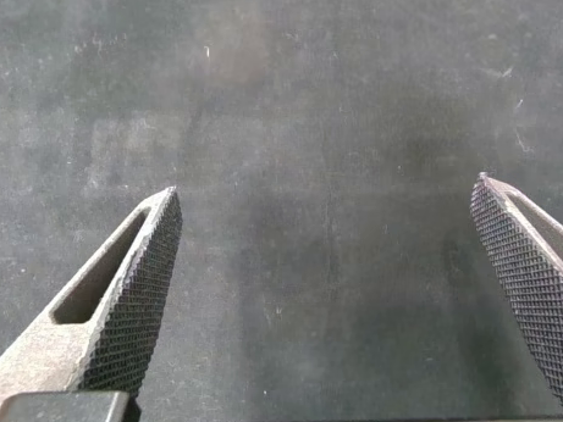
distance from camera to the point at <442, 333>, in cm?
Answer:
about 17.0 cm
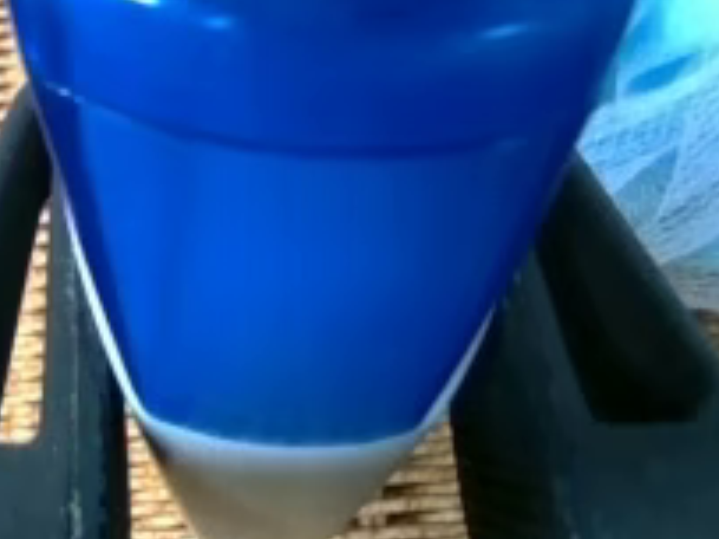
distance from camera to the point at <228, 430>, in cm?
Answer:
about 8.6 cm
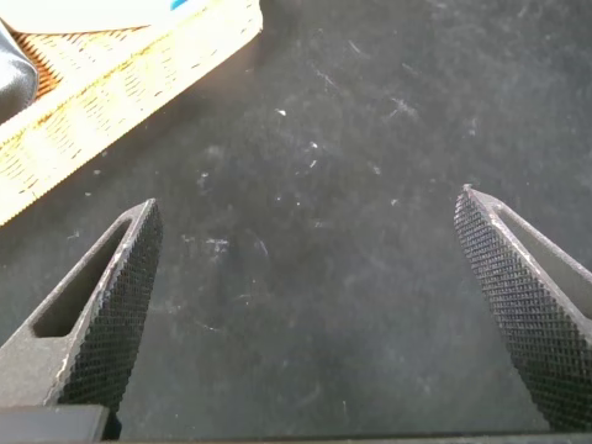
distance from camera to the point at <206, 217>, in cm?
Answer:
about 27.7 cm
